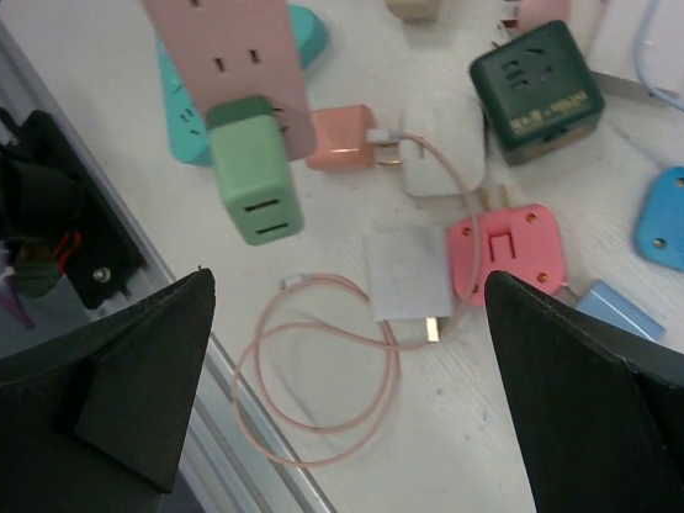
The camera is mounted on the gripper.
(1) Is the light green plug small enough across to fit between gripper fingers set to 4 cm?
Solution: Yes.
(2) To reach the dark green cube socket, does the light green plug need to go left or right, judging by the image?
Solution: Right.
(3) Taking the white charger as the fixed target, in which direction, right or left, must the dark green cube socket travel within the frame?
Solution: Left.
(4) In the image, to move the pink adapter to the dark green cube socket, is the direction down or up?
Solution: Up.
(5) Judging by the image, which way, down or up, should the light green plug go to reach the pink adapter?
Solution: Down.
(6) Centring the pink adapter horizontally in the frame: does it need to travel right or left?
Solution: Left.
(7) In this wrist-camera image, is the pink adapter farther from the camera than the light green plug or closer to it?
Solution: Farther.
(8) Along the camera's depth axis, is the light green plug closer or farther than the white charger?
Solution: Closer.
